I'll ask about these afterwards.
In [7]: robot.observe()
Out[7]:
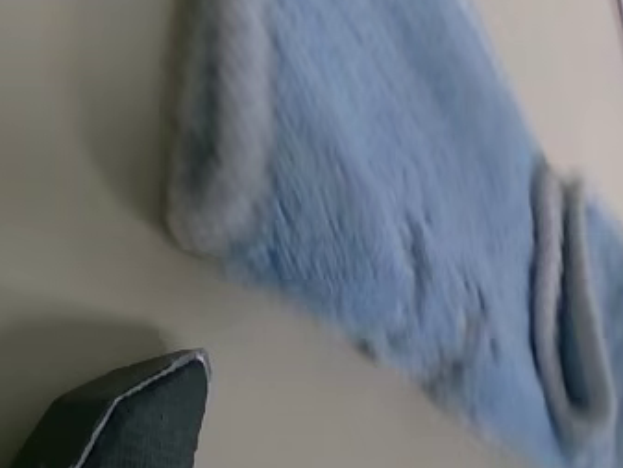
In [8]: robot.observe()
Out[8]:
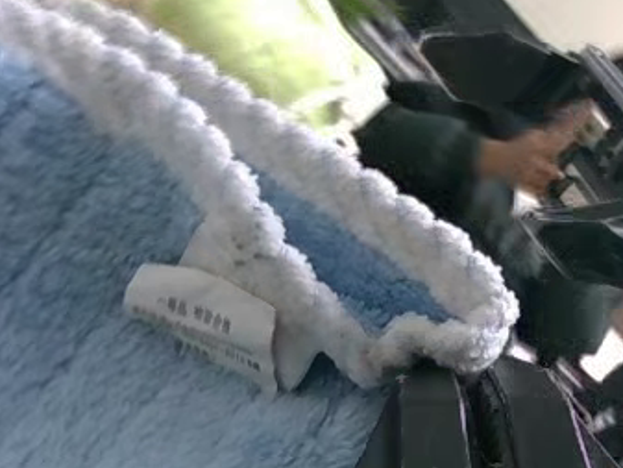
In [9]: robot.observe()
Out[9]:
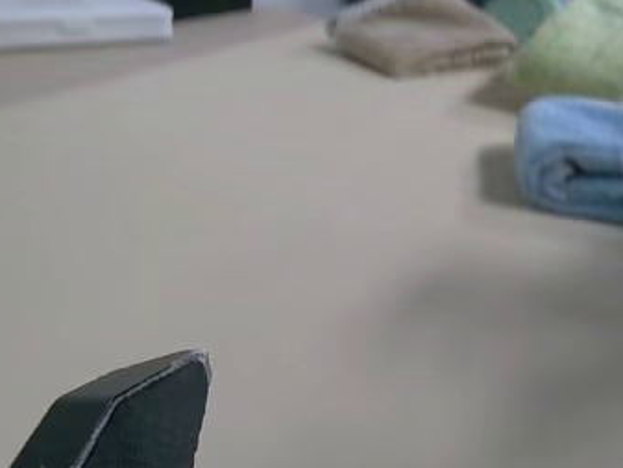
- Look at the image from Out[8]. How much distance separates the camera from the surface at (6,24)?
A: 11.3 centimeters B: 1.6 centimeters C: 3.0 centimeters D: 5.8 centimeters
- A
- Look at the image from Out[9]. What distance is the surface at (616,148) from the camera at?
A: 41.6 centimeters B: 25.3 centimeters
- A
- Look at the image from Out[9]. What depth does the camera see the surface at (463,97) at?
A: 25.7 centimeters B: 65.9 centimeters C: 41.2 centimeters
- B
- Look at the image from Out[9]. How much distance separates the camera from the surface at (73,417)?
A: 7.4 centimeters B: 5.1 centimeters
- A
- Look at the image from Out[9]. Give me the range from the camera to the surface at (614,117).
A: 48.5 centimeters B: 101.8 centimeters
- A
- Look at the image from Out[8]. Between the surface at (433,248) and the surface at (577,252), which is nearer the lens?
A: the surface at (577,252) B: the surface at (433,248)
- B
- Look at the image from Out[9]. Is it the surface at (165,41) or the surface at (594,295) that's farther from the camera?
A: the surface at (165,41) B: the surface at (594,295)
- A
